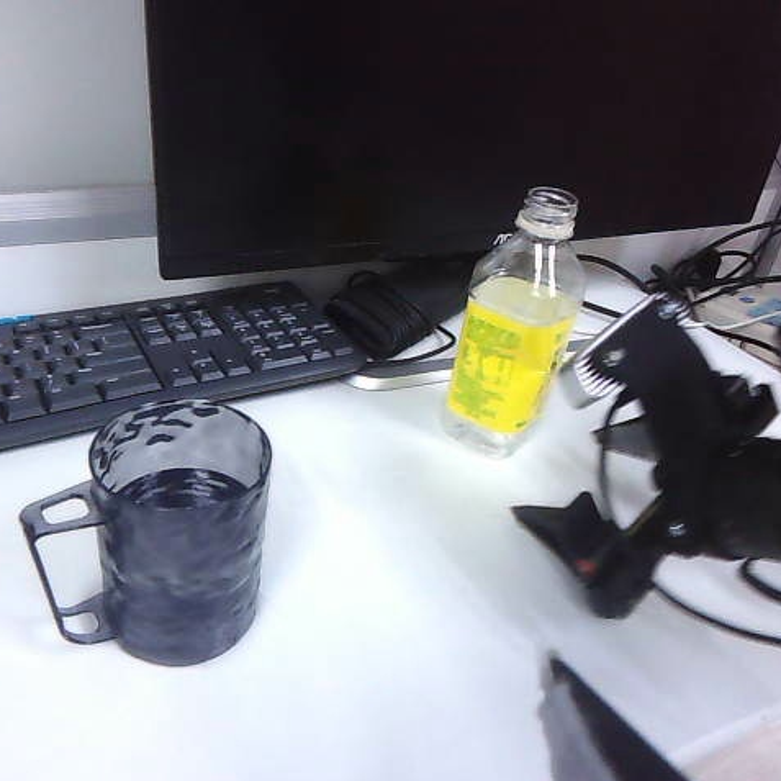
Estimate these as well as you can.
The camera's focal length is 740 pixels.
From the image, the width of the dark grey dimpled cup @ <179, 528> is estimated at 0.10 m.
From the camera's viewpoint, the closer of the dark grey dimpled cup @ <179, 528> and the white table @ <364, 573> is the dark grey dimpled cup.
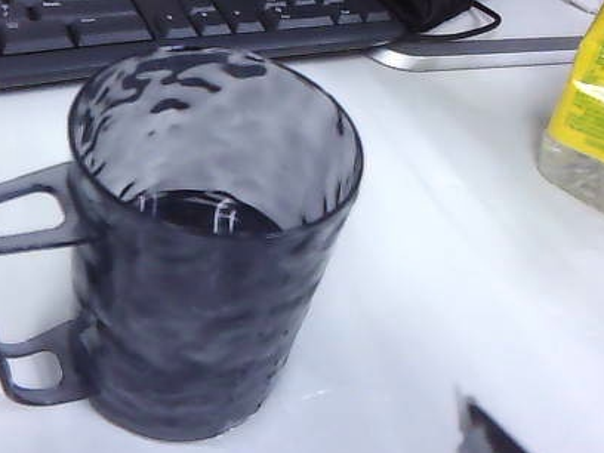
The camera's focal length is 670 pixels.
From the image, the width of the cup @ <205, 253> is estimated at 0.08 m.
